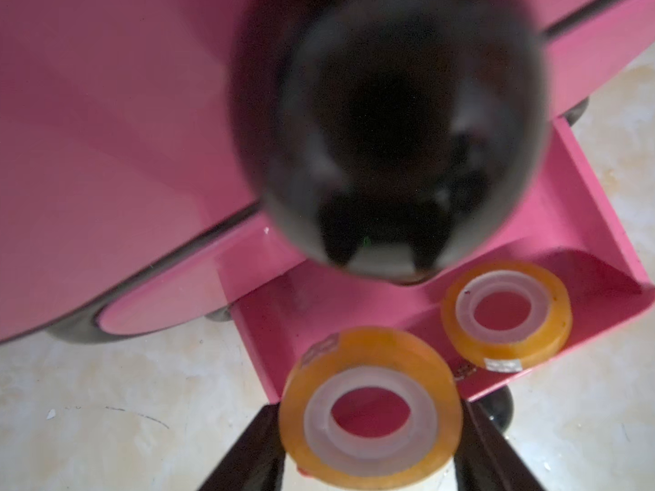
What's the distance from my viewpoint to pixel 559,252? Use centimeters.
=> 13.9 centimeters.
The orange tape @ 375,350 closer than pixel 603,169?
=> Yes.
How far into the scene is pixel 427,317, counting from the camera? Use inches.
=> 5.9 inches.
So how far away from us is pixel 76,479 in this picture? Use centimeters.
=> 20.8 centimeters.
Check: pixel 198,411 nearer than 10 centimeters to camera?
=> No.
